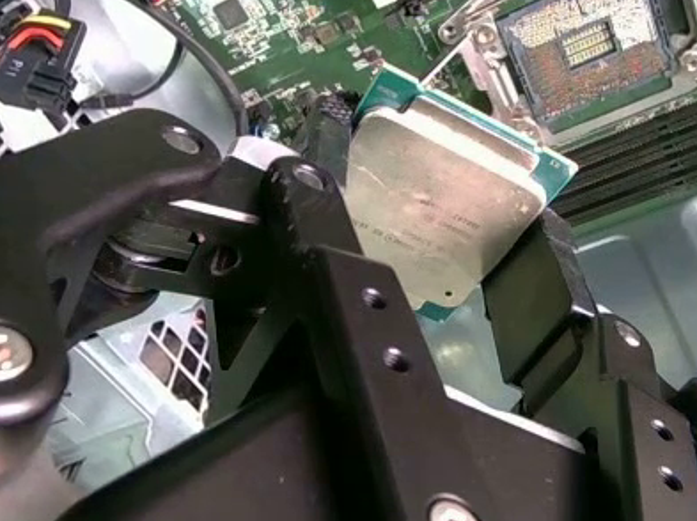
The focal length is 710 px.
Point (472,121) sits 14.0 centimetres from the camera.
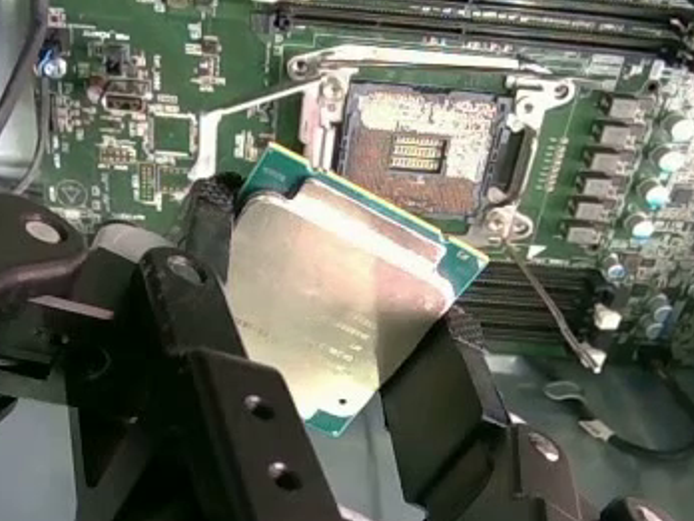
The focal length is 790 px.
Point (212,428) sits 8.2 centimetres from the camera.
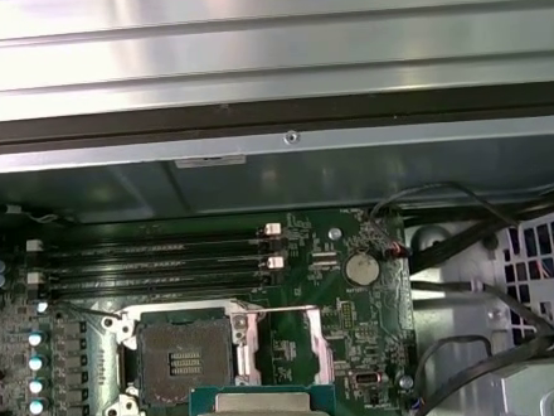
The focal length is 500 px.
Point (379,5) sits 37.4 centimetres from the camera.
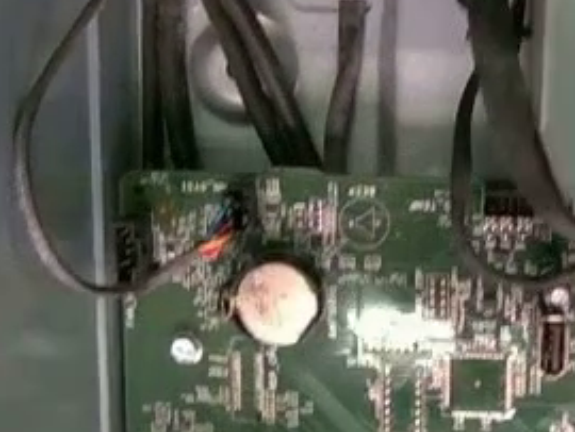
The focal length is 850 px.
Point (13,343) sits 17.8 centimetres from the camera.
